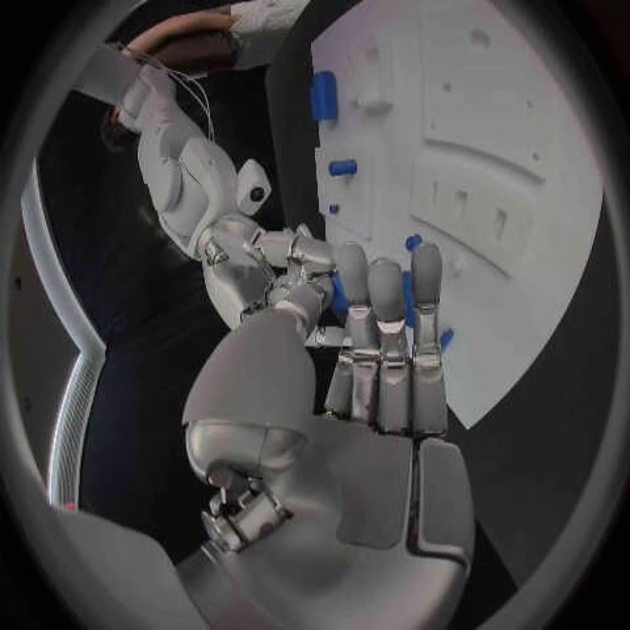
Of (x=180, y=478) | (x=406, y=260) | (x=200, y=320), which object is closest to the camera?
(x=406, y=260)

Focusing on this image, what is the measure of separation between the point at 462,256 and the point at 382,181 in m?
0.117

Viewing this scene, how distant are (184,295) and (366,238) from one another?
1551 mm

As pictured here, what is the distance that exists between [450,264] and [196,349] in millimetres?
1157

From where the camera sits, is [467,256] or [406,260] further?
[406,260]

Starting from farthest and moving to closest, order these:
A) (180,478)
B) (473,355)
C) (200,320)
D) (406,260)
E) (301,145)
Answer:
1. (200,320)
2. (180,478)
3. (301,145)
4. (406,260)
5. (473,355)

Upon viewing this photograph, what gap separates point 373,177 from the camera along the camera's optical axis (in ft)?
0.631

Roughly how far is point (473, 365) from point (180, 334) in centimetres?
137.8

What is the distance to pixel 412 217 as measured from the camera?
16.9 cm

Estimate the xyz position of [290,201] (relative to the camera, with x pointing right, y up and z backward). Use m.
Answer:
(-0.088, 0.300, -0.538)

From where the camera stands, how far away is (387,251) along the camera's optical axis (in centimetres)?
22.7

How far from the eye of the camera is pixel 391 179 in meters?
0.172

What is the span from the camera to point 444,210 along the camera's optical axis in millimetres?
128

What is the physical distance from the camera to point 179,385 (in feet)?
2.491

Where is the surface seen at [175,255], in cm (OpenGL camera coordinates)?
(-107.9, 36.7, -107.0)

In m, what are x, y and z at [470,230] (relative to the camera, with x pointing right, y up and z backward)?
(0.129, 0.058, -0.111)

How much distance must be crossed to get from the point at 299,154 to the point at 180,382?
1006mm

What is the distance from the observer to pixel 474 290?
0.129 m

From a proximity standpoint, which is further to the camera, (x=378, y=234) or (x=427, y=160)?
(x=378, y=234)

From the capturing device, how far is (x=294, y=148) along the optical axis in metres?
0.380

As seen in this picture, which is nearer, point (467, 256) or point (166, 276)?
point (467, 256)

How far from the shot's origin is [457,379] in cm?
17.7

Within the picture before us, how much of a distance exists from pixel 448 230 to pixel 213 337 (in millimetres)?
1121
